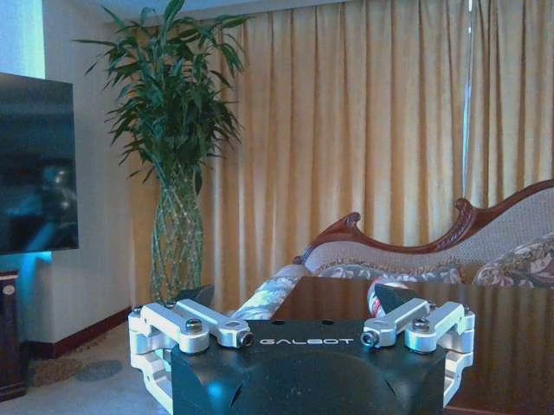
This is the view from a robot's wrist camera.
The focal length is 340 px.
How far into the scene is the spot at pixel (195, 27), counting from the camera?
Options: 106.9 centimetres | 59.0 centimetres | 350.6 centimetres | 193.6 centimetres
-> 193.6 centimetres
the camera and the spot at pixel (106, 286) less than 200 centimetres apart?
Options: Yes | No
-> No
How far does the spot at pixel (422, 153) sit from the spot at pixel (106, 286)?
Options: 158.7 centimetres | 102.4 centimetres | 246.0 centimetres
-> 246.0 centimetres
